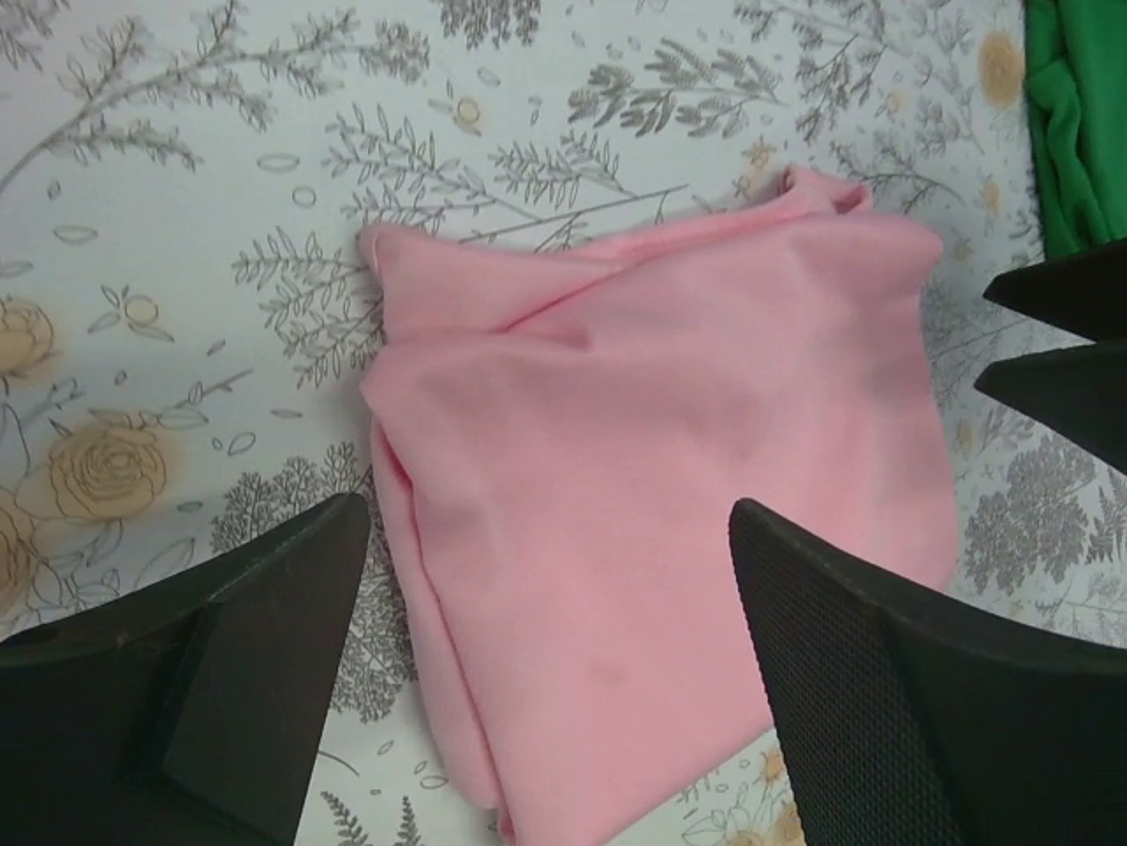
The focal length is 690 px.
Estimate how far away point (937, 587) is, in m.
0.323
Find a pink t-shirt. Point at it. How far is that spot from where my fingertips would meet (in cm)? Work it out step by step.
Where the fingertips would meet: at (543, 513), depth ≈ 14.9 cm
Pink t-shirt: at (652, 512), depth ≈ 25.6 cm
Ahead = object depth - fingertip depth = 25.6 - 14.9 = 10.7 cm
Right of the fingertips ≈ 3.9 cm
Down from the fingertips ≈ 1.2 cm
Total distance = √(ahead² + right² + down²) = √(10.7² + 3.9² + 1.2²) = 11.5 cm
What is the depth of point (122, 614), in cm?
8.2
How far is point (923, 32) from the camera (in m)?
0.336
